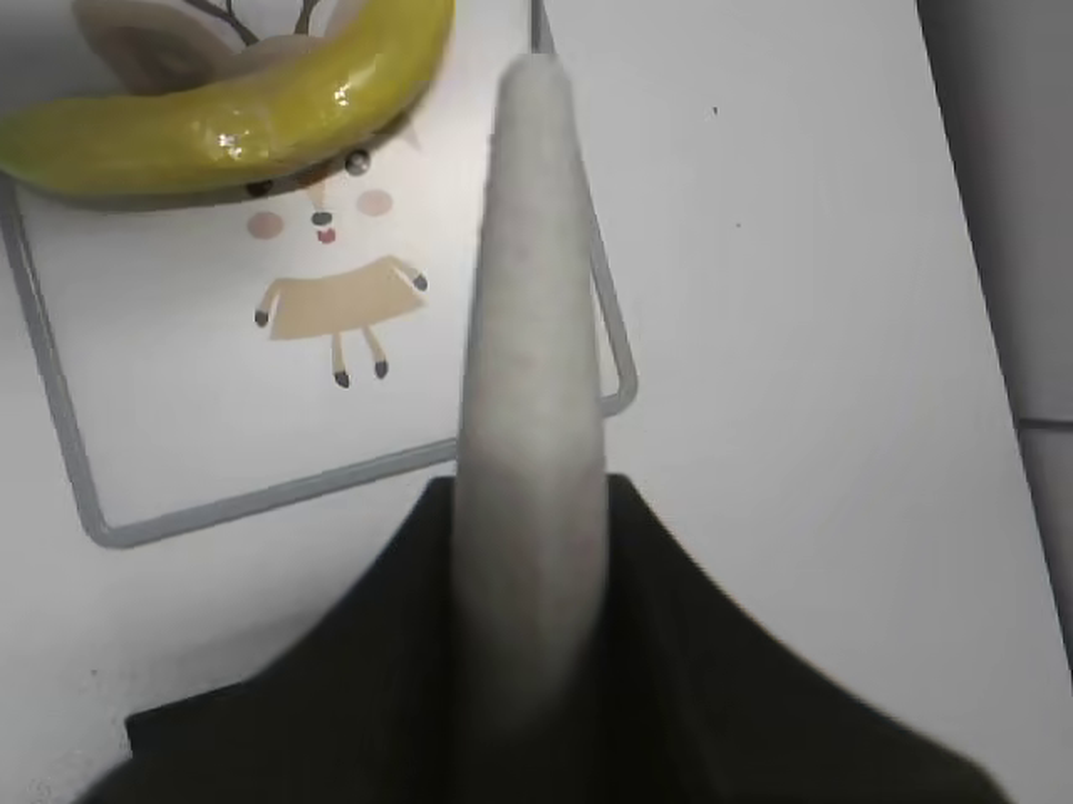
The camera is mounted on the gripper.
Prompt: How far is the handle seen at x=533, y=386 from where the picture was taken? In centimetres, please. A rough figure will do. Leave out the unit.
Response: 10

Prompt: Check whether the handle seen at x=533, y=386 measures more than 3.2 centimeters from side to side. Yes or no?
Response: no

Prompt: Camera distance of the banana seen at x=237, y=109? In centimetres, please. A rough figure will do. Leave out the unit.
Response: 29

